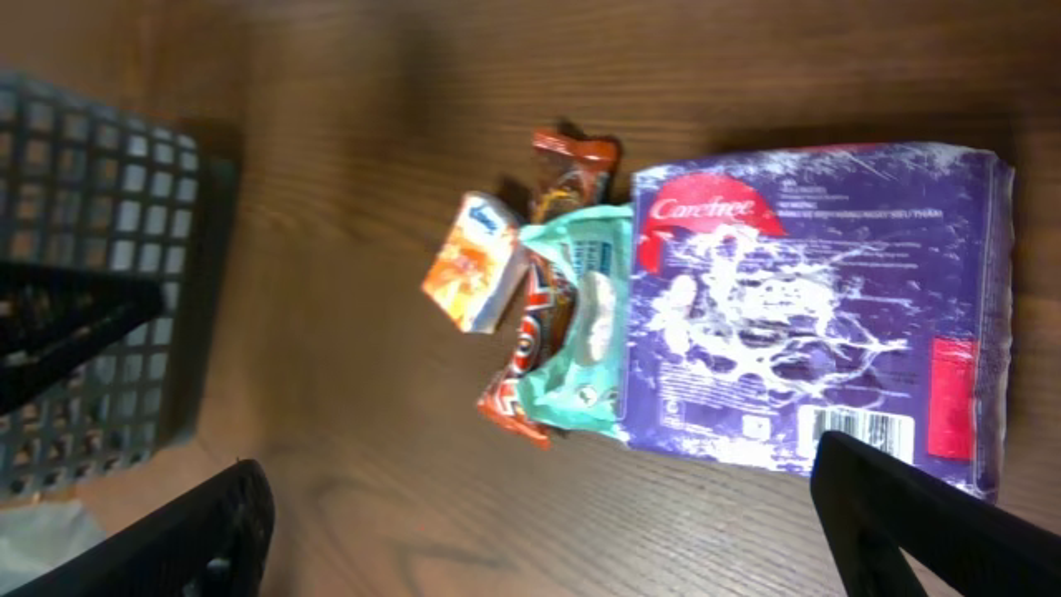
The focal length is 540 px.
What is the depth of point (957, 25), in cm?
21.4
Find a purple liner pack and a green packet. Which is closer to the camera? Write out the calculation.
Purple liner pack: pixel (819, 279), depth ≈ 18.4 cm
Green packet: pixel (569, 390), depth ≈ 25.9 cm
Comparison: 18.4 < 25.9
Closer to the camera: purple liner pack
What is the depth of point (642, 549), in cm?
27.7
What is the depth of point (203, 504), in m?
0.076
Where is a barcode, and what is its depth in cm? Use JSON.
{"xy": [882, 430], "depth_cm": 17.2}
